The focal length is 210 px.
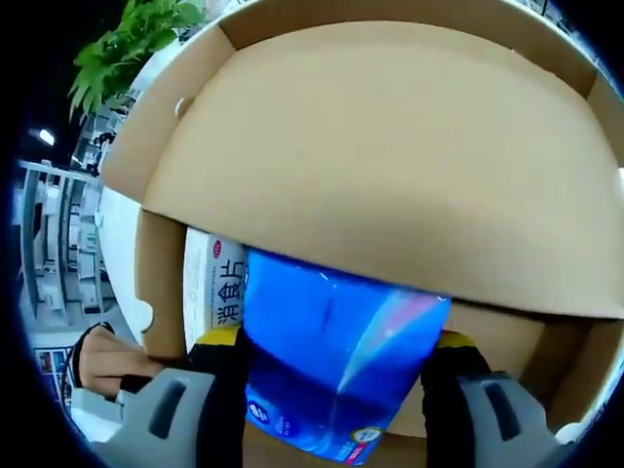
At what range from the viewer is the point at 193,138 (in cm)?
8.4

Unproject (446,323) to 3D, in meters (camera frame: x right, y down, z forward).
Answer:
(0.078, 0.055, 0.110)

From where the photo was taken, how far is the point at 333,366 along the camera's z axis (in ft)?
0.251

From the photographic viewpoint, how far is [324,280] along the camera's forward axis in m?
0.083

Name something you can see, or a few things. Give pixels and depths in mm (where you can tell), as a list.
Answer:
- blue pack (331, 361): 77 mm
- raised lid (390, 156): 49 mm
- white medicine carton (214, 288): 98 mm
- green plant (127, 49)

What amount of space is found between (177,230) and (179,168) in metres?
0.065

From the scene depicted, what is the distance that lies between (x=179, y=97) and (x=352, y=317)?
0.174 meters

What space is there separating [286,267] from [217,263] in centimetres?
4.1

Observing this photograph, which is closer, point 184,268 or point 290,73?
point 290,73

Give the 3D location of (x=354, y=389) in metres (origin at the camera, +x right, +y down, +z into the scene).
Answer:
(0.012, 0.066, 0.072)

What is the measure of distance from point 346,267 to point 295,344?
0.061 meters

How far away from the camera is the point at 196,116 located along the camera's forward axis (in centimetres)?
9.0

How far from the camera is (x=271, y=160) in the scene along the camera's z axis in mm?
61

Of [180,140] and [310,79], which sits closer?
[310,79]

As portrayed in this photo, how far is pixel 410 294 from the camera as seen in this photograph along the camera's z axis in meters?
0.071

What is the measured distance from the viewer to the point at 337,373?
0.247ft

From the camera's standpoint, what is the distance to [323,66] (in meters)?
0.068

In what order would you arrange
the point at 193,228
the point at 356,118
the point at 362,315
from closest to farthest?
the point at 356,118, the point at 362,315, the point at 193,228
